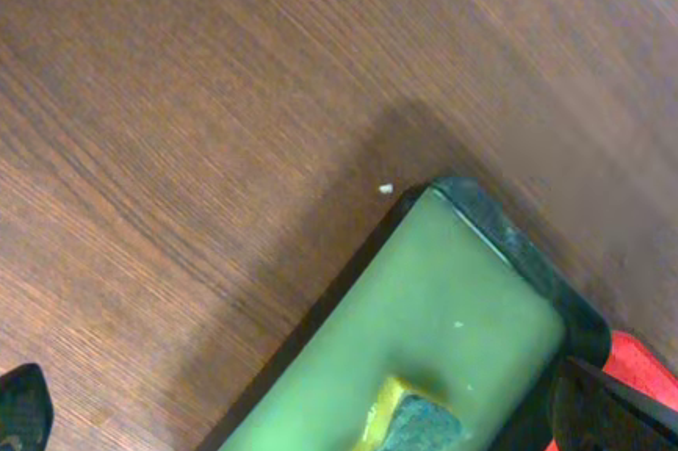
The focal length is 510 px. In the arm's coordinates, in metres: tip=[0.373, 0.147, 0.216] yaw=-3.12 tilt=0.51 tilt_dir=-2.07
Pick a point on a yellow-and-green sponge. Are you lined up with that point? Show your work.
Yellow-and-green sponge: pixel (404, 436)
Going straight down, the gripper lands at: (203, 255)
Error right in the image ≈ 0.126 m
Error up in the image ≈ -0.117 m
Image right, in the arm's axes = (cos(yaw), sin(yaw)) = (cos(-3.12), sin(-3.12)) = (-1.000, -0.022)
Image up, in the arm's axes = (-sin(yaw), cos(yaw)) = (0.022, -1.000)
Move = error right × image right + error up × image up = 0.126 × (-1.000, -0.022) + (-0.117) × (0.022, -1.000) = (-0.129, 0.114) m
New position = tip + move = (0.373, 0.147) + (-0.129, 0.114) = (0.244, 0.261) m
Distance to move = √((-0.129)² + 0.114²) = 0.172 m
Lined up (within 0.02 m)? 0.172 ≥ 0.02, so no
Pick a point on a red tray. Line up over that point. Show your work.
Red tray: pixel (649, 373)
Going straight down, the gripper lands at: (203, 255)
Error right in the image ≈ 0.352 m
Error up in the image ≈ -0.103 m
Image right, in the arm's axes = (cos(yaw), sin(yaw)) = (cos(-3.12), sin(-3.12)) = (-1.000, -0.022)
Image up, in the arm's axes = (-sin(yaw), cos(yaw)) = (0.022, -1.000)
Move = error right × image right + error up × image up = 0.352 × (-1.000, -0.022) + (-0.103) × (0.022, -1.000) = (-0.354, 0.095) m
New position = tip + move = (0.373, 0.147) + (-0.354, 0.095) = (0.019, 0.242) m
Distance to move = √((-0.354)² + 0.095²) = 0.367 m
Already lined up (within 0.02 m)? 0.367 ≥ 0.02, so no
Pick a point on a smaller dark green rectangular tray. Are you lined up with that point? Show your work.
Smaller dark green rectangular tray: pixel (459, 287)
Going straight down, the gripper lands at: (203, 255)
Error right in the image ≈ 0.177 m
Error up in the image ≈ -0.026 m
Image right, in the arm's axes = (cos(yaw), sin(yaw)) = (cos(-3.12), sin(-3.12)) = (-1.000, -0.022)
Image up, in the arm's axes = (-sin(yaw), cos(yaw)) = (0.022, -1.000)
Move = error right × image right + error up × image up = 0.177 × (-1.000, -0.022) + (-0.026) × (0.022, -1.000) = (-0.178, 0.022) m
New position = tip + move = (0.373, 0.147) + (-0.178, 0.022) = (0.195, 0.169) m
Distance to move = √((-0.178)² + 0.022²) = 0.179 m
Lined up (within 0.02 m)? 0.179 ≥ 0.02, so no
